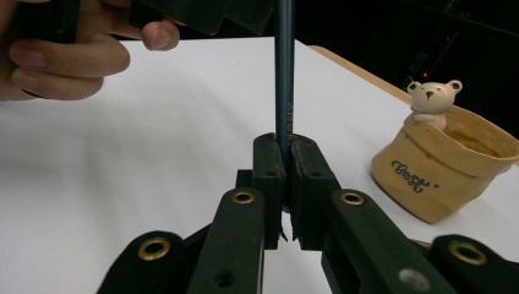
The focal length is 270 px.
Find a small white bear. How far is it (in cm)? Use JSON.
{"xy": [433, 94], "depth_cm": 19.2}
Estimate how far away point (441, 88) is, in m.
0.192
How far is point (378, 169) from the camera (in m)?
0.244
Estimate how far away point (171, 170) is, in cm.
22.4
